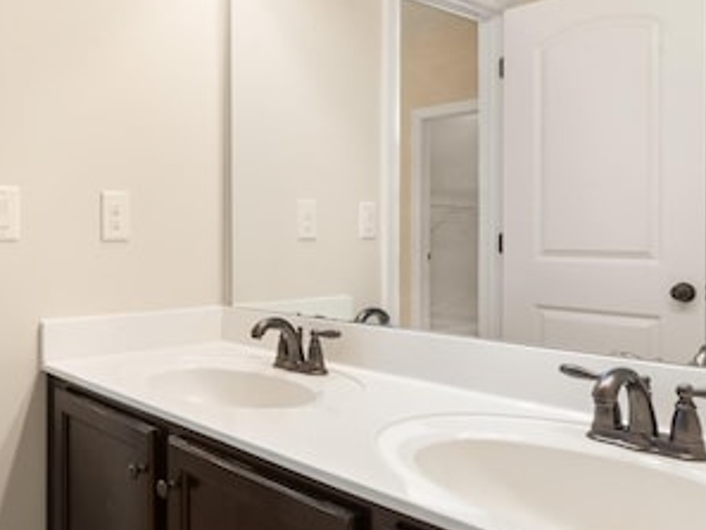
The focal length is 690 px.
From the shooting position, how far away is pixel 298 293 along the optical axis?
183 centimetres

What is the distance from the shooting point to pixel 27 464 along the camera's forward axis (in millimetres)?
1494

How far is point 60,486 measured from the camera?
1.47m

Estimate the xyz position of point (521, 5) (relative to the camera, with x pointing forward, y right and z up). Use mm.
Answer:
(1402, 305, 495)

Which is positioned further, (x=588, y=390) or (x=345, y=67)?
(x=345, y=67)

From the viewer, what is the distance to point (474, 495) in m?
1.14

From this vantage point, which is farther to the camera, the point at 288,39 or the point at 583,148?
the point at 288,39

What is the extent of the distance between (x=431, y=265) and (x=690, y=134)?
1.75ft

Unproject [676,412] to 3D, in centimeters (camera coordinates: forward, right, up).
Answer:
(111, 44, -21)

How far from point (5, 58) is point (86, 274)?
54cm

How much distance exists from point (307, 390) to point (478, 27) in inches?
32.3

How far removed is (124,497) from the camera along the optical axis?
1275 millimetres

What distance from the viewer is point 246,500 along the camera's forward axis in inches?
41.3

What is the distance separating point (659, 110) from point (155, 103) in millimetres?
1125

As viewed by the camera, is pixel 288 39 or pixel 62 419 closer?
pixel 62 419

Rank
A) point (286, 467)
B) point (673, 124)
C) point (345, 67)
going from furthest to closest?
point (345, 67) > point (673, 124) > point (286, 467)

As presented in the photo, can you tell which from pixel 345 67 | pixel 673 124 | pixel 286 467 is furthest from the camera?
pixel 345 67

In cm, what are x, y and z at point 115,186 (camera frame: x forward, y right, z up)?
(165, -60, 20)

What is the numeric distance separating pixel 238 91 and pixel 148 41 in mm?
296

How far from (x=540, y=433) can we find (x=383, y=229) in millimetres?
639

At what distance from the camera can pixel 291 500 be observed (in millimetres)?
983

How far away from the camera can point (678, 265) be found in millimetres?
1255

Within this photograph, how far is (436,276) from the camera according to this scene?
1.56 meters
